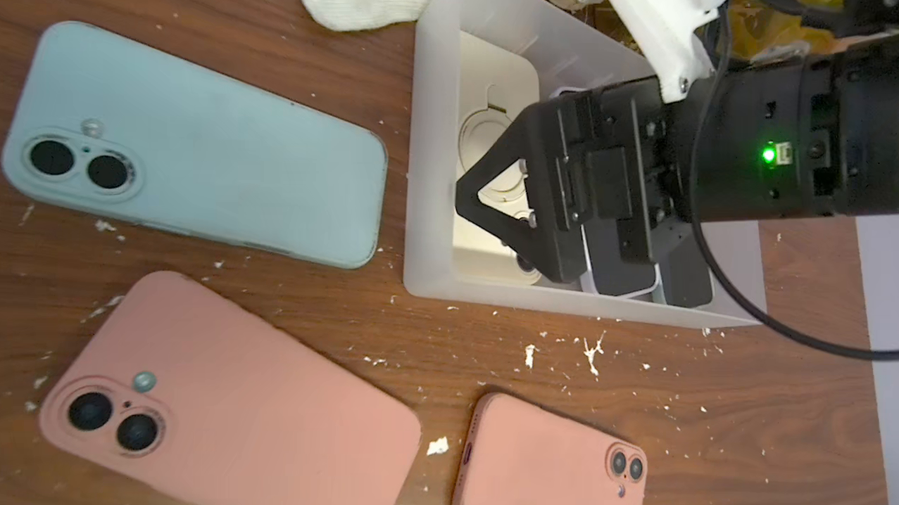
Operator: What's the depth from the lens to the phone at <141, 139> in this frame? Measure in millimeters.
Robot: 209
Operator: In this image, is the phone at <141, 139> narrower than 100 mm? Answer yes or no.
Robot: Yes.
